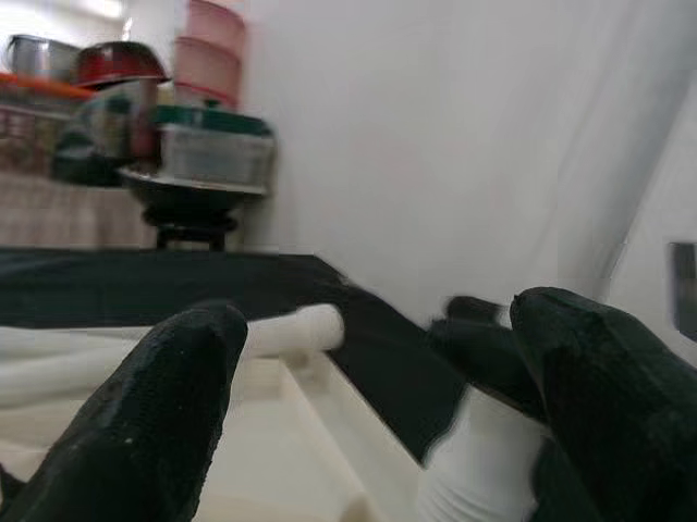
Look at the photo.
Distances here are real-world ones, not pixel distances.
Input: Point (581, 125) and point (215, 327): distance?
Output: 56 cm
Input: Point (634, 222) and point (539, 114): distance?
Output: 19 cm
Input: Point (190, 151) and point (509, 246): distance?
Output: 87 cm
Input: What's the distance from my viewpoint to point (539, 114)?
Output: 57 cm
